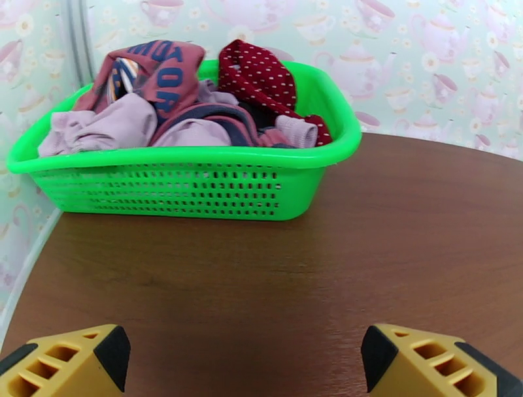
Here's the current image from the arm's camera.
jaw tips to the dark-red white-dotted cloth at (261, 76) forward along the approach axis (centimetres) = 30.0
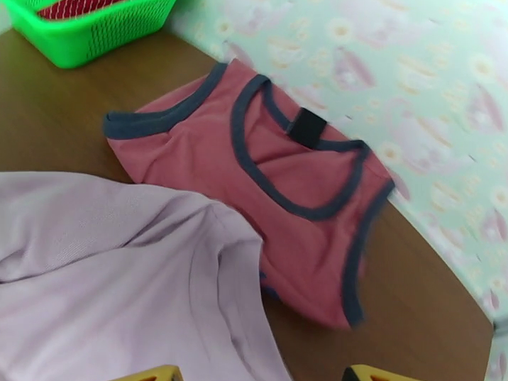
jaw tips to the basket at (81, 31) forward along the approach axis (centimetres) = 25.5
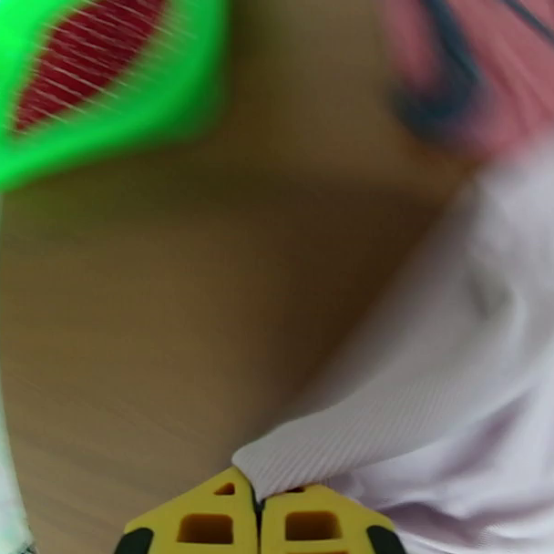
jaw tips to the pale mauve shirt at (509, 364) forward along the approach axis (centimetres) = 9.1
